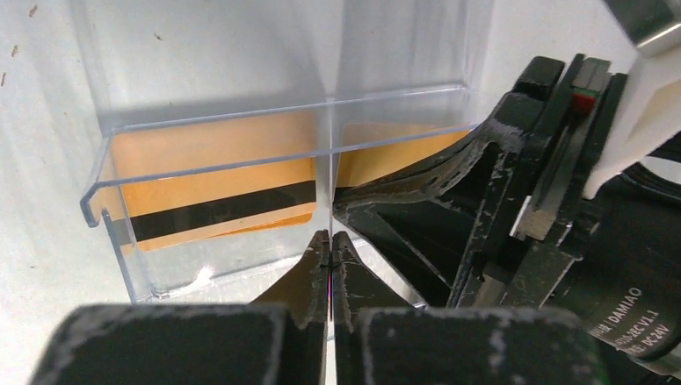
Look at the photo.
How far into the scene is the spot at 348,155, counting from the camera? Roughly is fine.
21 centimeters

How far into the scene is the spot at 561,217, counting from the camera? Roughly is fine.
9 centimeters

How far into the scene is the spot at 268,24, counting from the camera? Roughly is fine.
16 centimeters

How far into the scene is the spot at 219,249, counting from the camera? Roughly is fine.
20 centimeters

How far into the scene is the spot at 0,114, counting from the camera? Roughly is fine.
13 centimeters

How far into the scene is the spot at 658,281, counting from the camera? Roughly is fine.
10 centimeters

